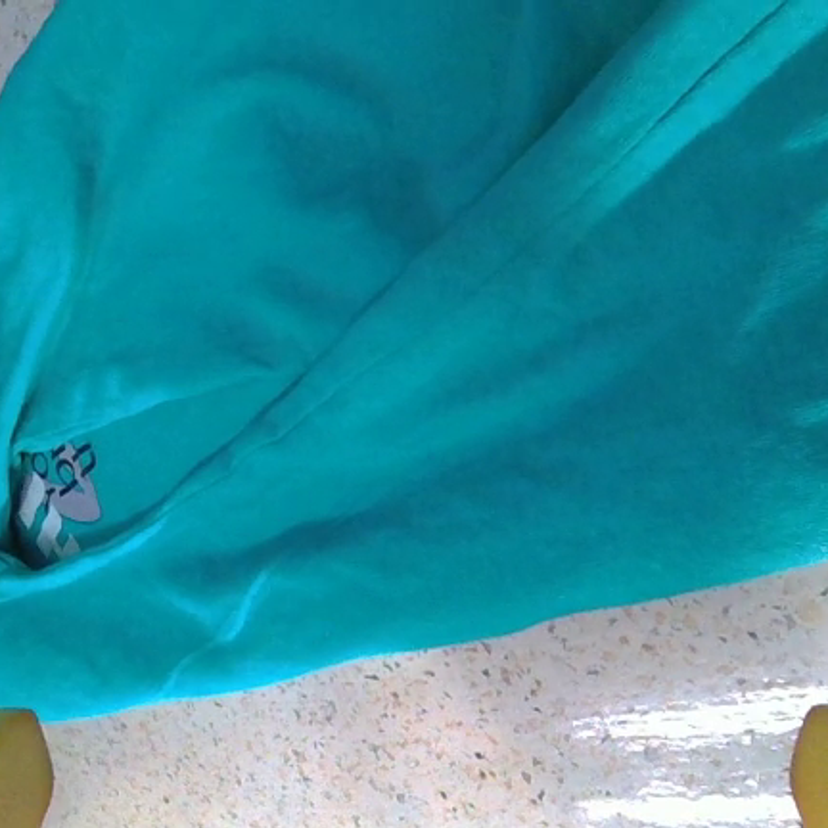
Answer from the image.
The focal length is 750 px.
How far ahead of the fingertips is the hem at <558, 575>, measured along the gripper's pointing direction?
0.067 m
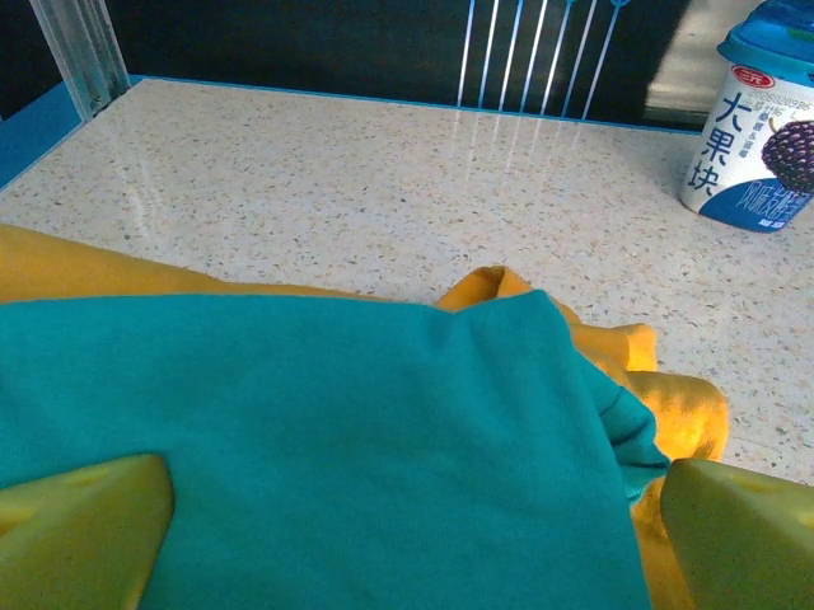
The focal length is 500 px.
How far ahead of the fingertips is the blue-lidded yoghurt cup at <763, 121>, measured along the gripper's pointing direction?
0.212 m
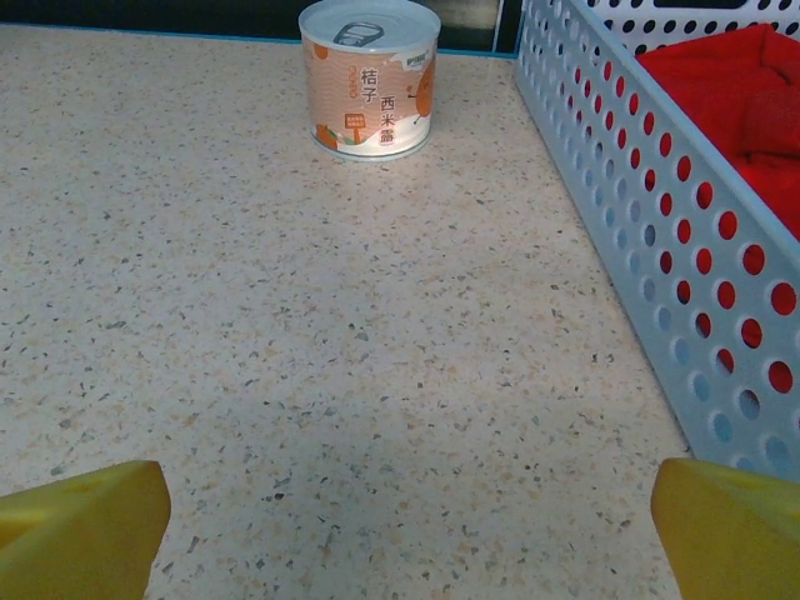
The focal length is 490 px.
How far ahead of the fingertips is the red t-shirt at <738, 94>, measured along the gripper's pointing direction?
0.243 m
